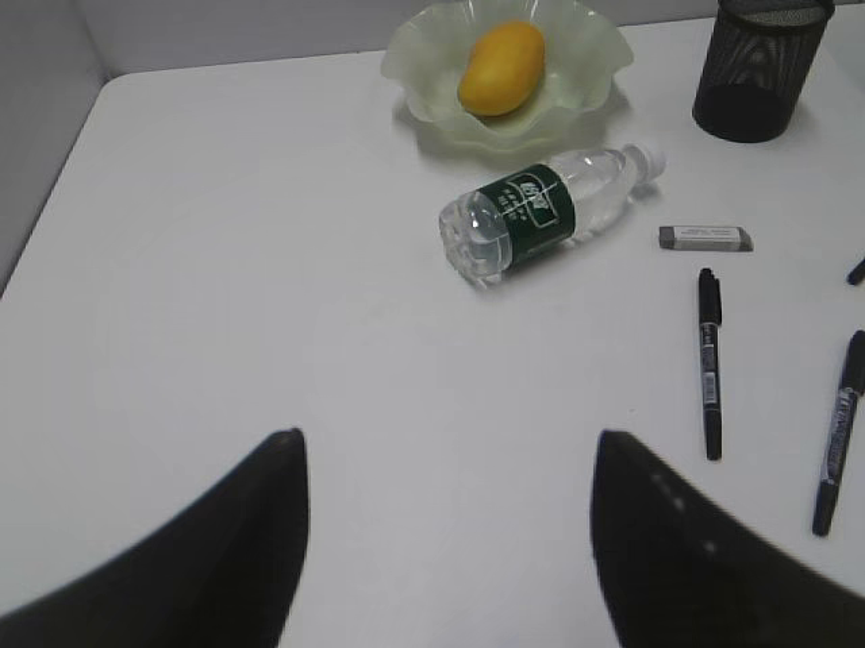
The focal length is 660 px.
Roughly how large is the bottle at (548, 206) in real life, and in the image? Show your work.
True size ≈ 18.2 cm
Edges: (446, 252), (663, 156)
Size in pixels = √((663 − 446)² + (252 − 156)²) = 237 px
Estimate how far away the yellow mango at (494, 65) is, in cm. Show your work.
True size ≈ 6.2 cm
Edges: (470, 57), (538, 82)
Size in pixels = √((538 − 470)² + (82 − 57)²) = 72 px
Depth = focal length × true size ÷ size in pixels = 660 × 6.2 ÷ 72 = 56.8 cm
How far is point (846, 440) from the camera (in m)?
0.363
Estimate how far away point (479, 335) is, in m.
0.436
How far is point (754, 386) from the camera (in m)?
0.398
